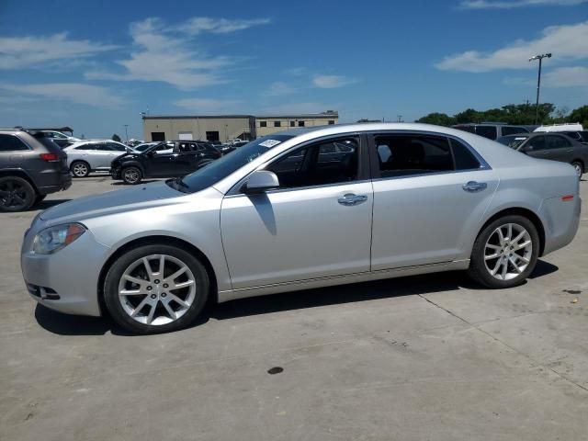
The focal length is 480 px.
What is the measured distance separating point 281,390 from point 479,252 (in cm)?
239

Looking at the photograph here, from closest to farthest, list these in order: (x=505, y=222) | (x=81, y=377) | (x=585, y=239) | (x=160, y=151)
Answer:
(x=81, y=377) < (x=505, y=222) < (x=585, y=239) < (x=160, y=151)

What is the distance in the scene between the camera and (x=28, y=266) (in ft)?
12.0

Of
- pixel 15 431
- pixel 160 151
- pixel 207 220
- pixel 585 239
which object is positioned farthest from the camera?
pixel 160 151

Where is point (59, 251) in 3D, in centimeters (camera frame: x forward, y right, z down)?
(352, -171, 22)

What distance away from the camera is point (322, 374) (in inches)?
119

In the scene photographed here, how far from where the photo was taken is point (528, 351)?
3270 millimetres

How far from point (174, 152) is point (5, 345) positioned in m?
14.3

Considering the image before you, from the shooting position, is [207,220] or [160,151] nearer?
[207,220]

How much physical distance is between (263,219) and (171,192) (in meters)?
0.88

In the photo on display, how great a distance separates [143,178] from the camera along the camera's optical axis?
17.5 meters

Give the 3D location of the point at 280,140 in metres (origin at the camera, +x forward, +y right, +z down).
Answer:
(4.18, -0.12, -0.69)

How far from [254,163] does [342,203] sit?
781mm

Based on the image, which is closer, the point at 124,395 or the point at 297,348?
the point at 124,395

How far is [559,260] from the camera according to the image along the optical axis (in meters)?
5.48

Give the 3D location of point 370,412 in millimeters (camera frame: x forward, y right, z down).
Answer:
(2623, 416, 1040)

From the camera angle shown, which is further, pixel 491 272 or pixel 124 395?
pixel 491 272

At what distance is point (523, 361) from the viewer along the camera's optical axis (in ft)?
10.3

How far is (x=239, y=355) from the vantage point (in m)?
3.32

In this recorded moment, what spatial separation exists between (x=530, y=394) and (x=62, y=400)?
2.71 m

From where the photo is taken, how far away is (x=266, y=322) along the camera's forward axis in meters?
3.87

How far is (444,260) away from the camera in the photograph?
14.0 feet

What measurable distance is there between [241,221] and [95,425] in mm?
1700
